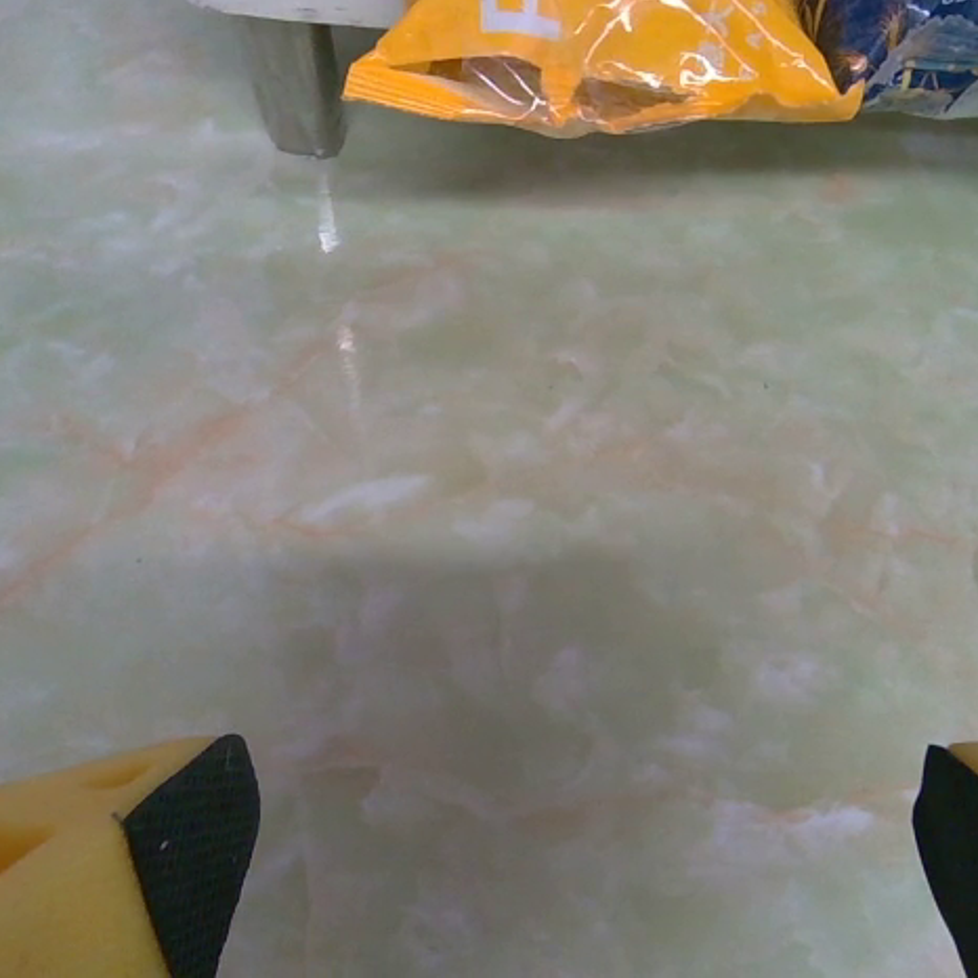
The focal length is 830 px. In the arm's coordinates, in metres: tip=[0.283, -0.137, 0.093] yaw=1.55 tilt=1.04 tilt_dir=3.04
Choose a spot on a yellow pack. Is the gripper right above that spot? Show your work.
Yellow pack: at (559, 53)
Where the gripper would land: (533, 820)
Gap right in the image ≈ -0.008 m, ignoring height (the point only appears right of the landing spot because of the viewpoint)
Gap up in the image ≈ 0.112 m
Image right, in the arm's axes = (cos(yaw), sin(yaw)) = (cos(1.55), sin(1.55)) = (0.021, 1.000)
Image up, in the arm's axes = (-sin(yaw), cos(yaw)) = (-1.000, 0.021)
Move = gap right · image right + gap up · image up = -0.008 · (0.021, 1.000) + 0.112 · (-1.000, 0.021) = (-0.112, -0.006) m
Goal = tip + move = (0.283, -0.137) + (-0.112, -0.006) = (0.171, -0.143) m
Length of the move = √((-0.112)² + (-0.006)²) = 0.112 m
Lined up (within 0.02 m)? 0.112 ≥ 0.02, so no
